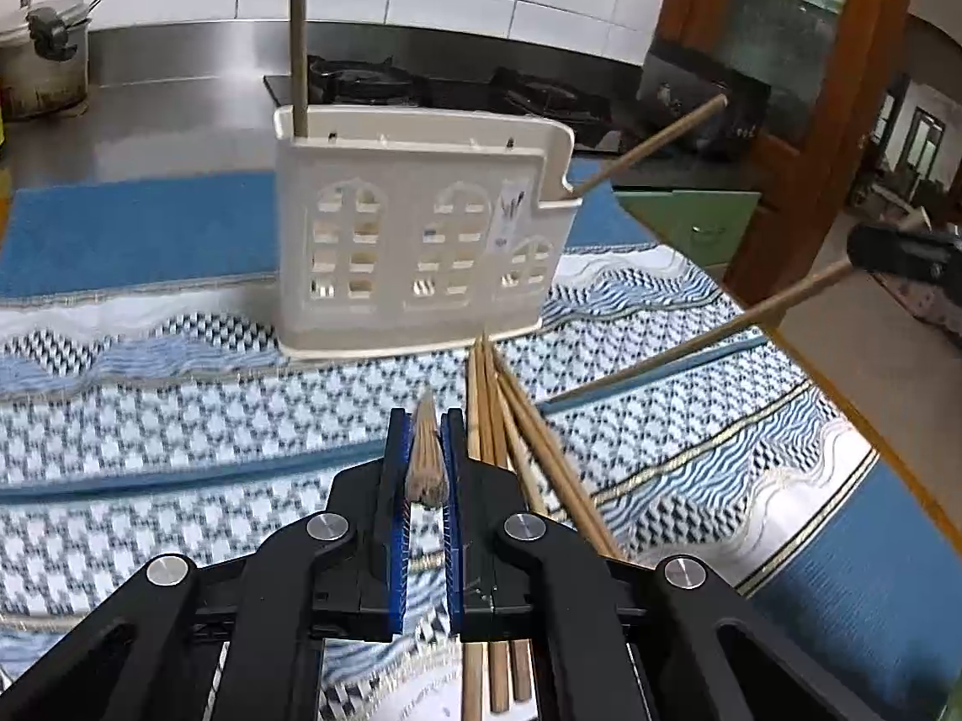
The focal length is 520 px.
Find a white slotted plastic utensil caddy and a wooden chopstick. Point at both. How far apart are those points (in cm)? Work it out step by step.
White slotted plastic utensil caddy: at (424, 230), depth ≈ 28.8 cm
Wooden chopstick: at (714, 104), depth ≈ 26.5 cm
Difference in the image plane ≈ 19.2 cm
Depth difference = 28.8 − 26.5 = 2.3 cm
Total distance = √(difference in the image plane² + depth difference²) = √(19.2² + 2.3²) = 19.3 cm
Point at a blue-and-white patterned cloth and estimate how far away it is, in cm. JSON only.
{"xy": [116, 423], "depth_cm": 24.6}
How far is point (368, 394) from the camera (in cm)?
30.4
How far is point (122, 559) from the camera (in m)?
0.190
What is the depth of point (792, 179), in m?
1.051
